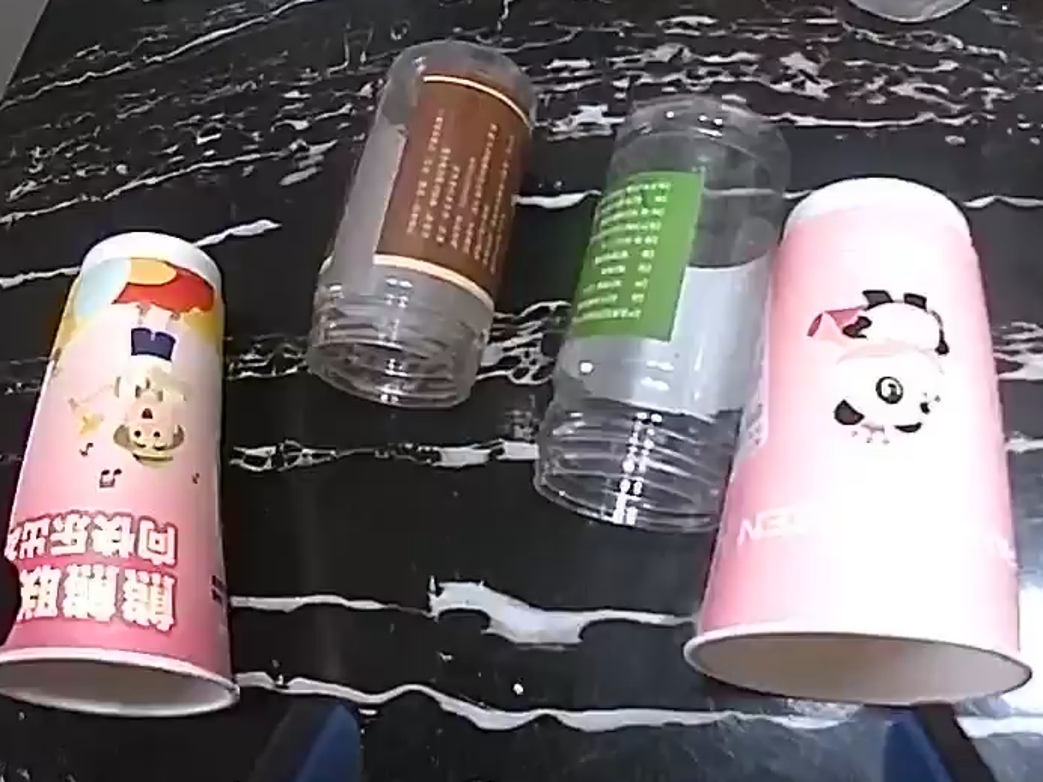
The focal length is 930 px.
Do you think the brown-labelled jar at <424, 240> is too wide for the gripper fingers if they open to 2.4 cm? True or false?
true
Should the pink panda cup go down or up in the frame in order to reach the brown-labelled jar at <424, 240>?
up
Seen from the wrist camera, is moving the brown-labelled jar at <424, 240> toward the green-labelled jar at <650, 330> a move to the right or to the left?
right
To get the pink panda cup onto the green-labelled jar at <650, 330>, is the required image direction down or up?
up
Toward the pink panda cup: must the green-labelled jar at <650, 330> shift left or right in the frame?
right
